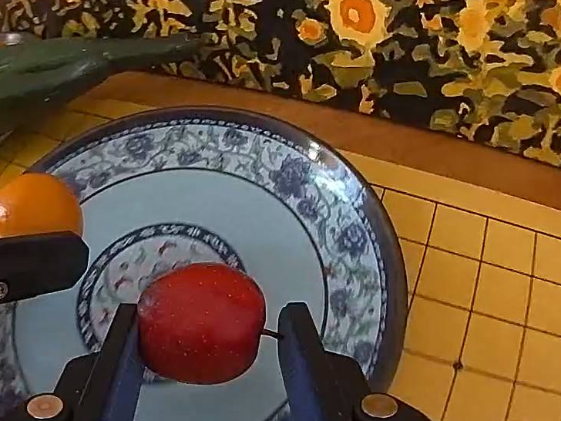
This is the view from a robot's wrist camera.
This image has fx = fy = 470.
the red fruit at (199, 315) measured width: 2.9 centimetres.
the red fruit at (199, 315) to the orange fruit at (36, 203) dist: 7.8 centimetres.
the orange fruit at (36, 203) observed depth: 15.1 centimetres.
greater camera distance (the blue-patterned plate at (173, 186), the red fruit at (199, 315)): The blue-patterned plate.
